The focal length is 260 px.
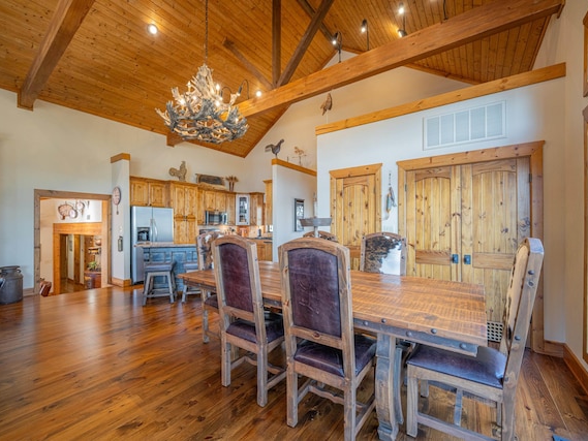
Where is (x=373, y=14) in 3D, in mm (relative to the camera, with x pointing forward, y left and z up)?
(4692, -1425, 3671)

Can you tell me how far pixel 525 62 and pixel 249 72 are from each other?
5591 mm

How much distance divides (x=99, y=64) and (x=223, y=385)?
6.08 metres

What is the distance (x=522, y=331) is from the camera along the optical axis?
1.23 metres

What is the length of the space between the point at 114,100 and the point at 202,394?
641 centimetres

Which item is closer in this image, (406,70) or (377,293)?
(377,293)

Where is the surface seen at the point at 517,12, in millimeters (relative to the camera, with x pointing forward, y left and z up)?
(2595, -2219, 2063)

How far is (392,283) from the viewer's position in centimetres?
219

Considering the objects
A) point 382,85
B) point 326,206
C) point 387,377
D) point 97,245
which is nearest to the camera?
point 387,377

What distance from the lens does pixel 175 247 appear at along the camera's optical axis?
5111 mm

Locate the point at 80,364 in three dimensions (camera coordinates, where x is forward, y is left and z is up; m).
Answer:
(2.51, 2.02, -1.36)

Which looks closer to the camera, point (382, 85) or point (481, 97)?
point (481, 97)

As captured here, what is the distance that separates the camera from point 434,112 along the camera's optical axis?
339 cm

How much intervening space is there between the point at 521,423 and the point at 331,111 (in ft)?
23.7

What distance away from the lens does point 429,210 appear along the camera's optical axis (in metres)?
3.40

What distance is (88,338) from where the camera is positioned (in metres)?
3.09

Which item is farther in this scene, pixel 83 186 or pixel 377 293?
pixel 83 186

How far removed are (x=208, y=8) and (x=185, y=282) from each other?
5025mm

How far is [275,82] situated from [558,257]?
185 inches

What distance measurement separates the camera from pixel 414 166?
11.5ft

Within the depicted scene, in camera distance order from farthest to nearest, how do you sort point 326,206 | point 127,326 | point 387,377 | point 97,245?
point 97,245 → point 326,206 → point 127,326 → point 387,377

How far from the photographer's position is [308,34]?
4458 millimetres

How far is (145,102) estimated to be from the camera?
6.21 metres
